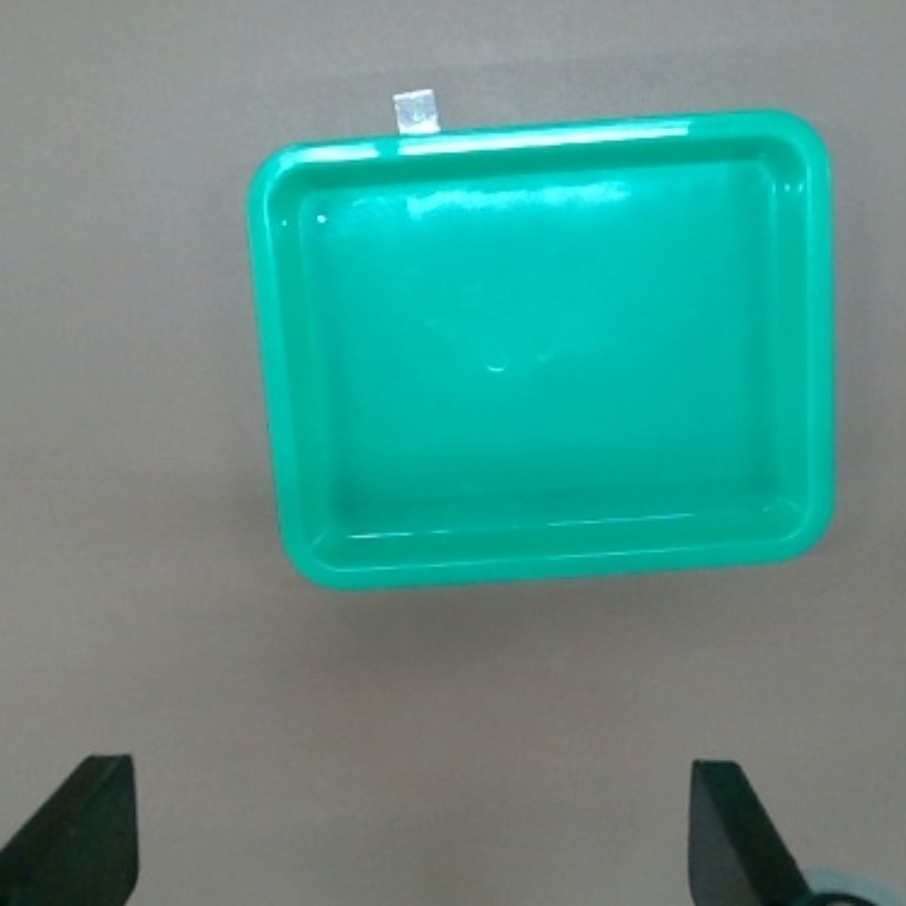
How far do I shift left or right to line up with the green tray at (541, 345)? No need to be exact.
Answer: Right 2 inches
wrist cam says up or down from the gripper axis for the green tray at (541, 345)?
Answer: Up
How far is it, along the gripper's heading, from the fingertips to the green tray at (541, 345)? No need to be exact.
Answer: About 16 inches
